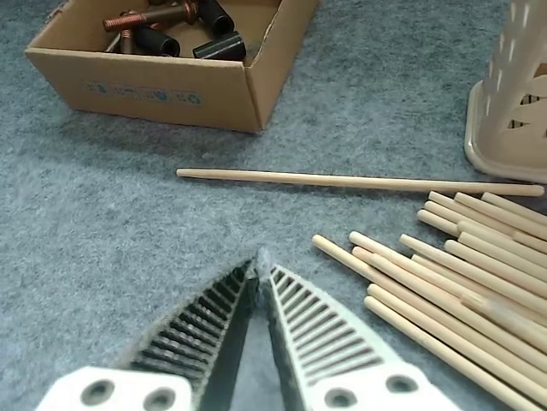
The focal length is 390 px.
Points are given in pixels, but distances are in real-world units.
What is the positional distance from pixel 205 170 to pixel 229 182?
16 mm

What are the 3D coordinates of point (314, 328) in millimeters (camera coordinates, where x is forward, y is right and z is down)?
(96, 10, 31)

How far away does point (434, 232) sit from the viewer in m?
0.191

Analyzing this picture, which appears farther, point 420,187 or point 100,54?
point 100,54

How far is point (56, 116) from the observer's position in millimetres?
285

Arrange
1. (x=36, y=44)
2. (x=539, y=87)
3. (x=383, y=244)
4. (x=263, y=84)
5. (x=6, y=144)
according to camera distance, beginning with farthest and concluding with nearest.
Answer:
(x=6, y=144)
(x=36, y=44)
(x=263, y=84)
(x=383, y=244)
(x=539, y=87)

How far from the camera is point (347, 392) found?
0.240 feet

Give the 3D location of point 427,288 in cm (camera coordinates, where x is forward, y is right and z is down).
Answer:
(17.2, 6.9, 3.7)

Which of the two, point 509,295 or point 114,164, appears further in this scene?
point 114,164

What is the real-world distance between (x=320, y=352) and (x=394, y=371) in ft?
0.057

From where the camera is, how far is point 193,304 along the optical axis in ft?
0.339

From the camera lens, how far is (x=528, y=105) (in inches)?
6.49

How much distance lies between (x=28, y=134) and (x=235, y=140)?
0.158m

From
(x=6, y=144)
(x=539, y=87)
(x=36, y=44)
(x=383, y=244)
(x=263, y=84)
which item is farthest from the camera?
(x=6, y=144)

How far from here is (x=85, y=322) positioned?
0.647 ft

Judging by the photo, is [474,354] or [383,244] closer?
[474,354]

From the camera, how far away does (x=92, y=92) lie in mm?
258

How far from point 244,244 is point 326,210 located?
48 mm

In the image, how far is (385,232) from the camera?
0.195 metres

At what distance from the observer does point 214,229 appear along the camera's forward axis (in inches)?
8.39

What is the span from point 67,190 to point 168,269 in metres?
0.095

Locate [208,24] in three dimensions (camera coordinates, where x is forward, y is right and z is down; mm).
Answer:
(294, -50, -137)

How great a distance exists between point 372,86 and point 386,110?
24mm
